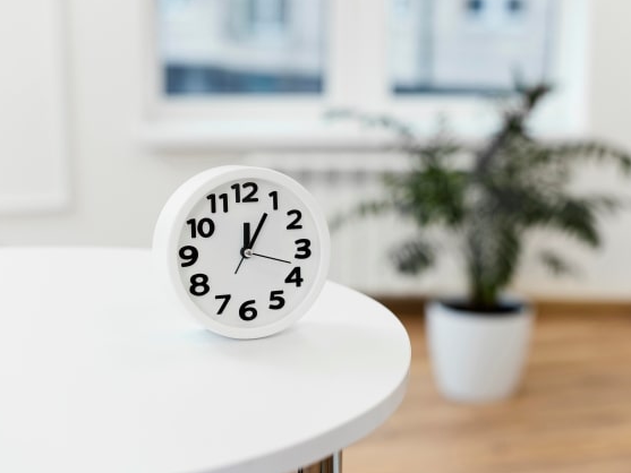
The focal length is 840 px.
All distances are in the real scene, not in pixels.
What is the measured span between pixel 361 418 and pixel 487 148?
1.88 meters

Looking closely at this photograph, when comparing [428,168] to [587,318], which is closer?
[428,168]

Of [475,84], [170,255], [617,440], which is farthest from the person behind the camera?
[475,84]

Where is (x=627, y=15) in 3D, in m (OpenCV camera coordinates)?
(1.16, -0.83, 3.11)

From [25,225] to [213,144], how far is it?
28.4 inches

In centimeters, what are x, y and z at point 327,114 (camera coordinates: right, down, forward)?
(4, -39, 268)

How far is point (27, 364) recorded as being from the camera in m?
0.78

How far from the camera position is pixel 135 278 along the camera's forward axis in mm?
1074

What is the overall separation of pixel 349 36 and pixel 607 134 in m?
1.06

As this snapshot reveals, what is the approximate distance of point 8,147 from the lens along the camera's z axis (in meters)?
2.91

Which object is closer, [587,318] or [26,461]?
[26,461]

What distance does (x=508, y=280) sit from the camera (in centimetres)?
247

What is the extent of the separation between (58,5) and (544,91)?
1.63m

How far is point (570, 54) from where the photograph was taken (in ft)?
10.8

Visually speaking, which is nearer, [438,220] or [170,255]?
[170,255]

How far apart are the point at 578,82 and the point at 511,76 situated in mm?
272

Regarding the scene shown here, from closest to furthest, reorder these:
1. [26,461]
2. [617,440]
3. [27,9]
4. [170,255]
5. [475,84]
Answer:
[26,461]
[170,255]
[617,440]
[27,9]
[475,84]

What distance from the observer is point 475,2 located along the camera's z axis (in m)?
3.33

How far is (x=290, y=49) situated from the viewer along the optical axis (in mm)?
3347

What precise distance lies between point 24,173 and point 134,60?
554mm

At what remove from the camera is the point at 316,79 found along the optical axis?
339 centimetres

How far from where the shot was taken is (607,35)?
312 cm

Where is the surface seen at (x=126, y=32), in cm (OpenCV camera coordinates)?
(-67, -72, 297)
